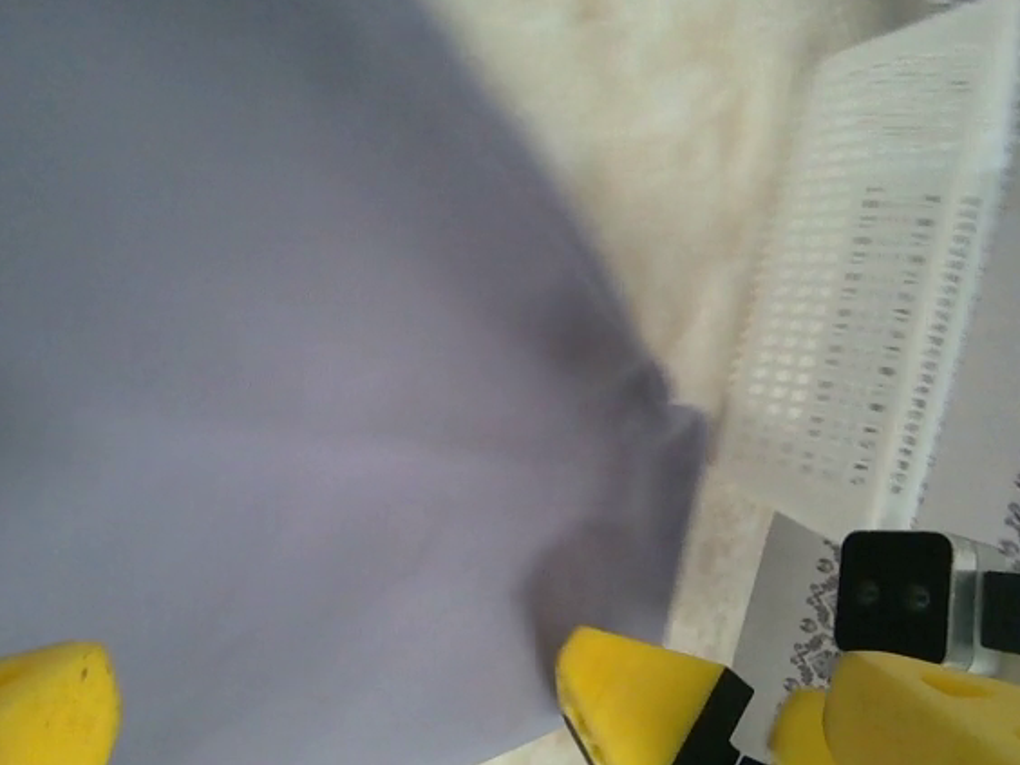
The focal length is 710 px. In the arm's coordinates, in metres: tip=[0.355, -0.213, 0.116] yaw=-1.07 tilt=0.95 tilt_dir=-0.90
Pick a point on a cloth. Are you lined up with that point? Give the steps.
Cloth: pixel (261, 400)
Going straight down, the gripper lands at: (93, 500)
Gap right in the picture: about 0.044 m
Gap up in the picture: about 0.012 m
Picture right, in the arm's axes = (cos(yaw), sin(yaw)) = (cos(-1.07), sin(-1.07)) = (0.480, -0.877)
Picture up, in the arm's axes = (-sin(yaw), cos(yaw)) = (0.877, 0.480)
Move = gap right * picture right + gap up * picture up = 0.044 * (0.480, -0.877) + 0.012 * (0.877, 0.480) = (0.032, -0.033) m
Goal = tip + move = (0.355, -0.213) + (0.032, -0.033) = (0.387, -0.246) m
Distance to move = sqrt(0.032^2 + (-0.033)^2) = 0.046 m
Lined up (within 0.02 m)? 0.046 >= 0.02, so no
